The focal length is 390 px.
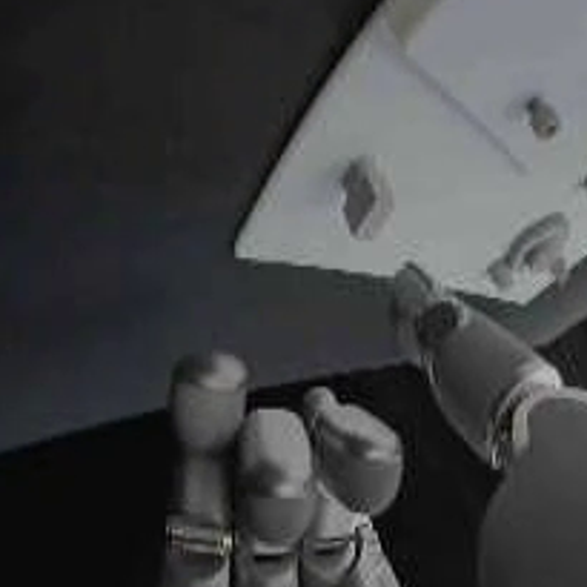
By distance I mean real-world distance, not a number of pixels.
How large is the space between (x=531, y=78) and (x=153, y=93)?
0.482 feet

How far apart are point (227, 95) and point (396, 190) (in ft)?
0.303

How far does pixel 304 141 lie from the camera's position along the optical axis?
16.5 centimetres

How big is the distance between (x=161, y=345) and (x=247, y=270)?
7.0cm

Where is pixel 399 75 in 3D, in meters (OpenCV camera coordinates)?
(0.037, -0.072, 0.149)

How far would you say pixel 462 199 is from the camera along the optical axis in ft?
0.704

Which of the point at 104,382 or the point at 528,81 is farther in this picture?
the point at 104,382

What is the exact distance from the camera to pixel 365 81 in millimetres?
150

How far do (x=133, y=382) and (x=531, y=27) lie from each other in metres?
0.268

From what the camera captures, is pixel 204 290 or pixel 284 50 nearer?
pixel 284 50

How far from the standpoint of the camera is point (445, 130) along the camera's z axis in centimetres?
17.3

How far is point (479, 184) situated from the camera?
0.209 metres

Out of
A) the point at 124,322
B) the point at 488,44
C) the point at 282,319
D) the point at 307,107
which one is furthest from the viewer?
the point at 282,319

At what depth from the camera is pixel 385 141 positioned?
0.568ft

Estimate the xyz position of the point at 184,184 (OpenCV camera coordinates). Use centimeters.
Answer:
(-4.7, -3.8, 16.9)

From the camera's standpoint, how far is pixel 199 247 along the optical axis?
199 millimetres

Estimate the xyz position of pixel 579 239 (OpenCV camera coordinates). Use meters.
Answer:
(0.272, -0.061, 0.317)

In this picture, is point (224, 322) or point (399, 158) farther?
point (224, 322)

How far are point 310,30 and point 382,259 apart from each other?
13.1cm

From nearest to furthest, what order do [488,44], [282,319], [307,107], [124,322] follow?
1. [488,44]
2. [307,107]
3. [124,322]
4. [282,319]

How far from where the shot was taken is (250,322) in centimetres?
26.0

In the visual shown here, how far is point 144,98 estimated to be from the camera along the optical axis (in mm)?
134

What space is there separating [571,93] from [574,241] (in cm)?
22.1
